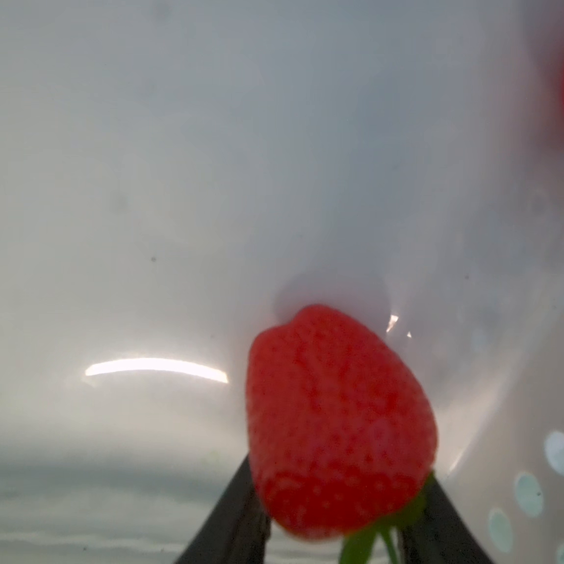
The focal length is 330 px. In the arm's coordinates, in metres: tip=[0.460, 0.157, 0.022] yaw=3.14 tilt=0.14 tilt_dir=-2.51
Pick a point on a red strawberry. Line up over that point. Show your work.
Red strawberry: at (311, 444)
Spot straight below the gripper: (325, 444)
Offset right in the image ~ -0.006 m
Offset up in the image ~ 0.031 m
Image right, in the arm's axes = (cos(yaw), sin(yaw)) = (cos(3.14), sin(3.14)) = (-1.000, 0.002)
Image up, in the arm's axes = (-sin(yaw), cos(yaw)) = (-0.002, -1.000)
Move = offset right * image right + offset up * image up = -0.006 * (-1.000, 0.002) + 0.031 * (-0.002, -1.000) = (0.006, -0.031) m
Goal = tip + move = (0.460, 0.157) + (0.006, -0.031) = (0.466, 0.126) m
Distance to move = sqrt(0.006**2 + (-0.031)**2) = 0.032 m
Lined up to begin with (within 0.02 m)? 0.032 >= 0.02, so no
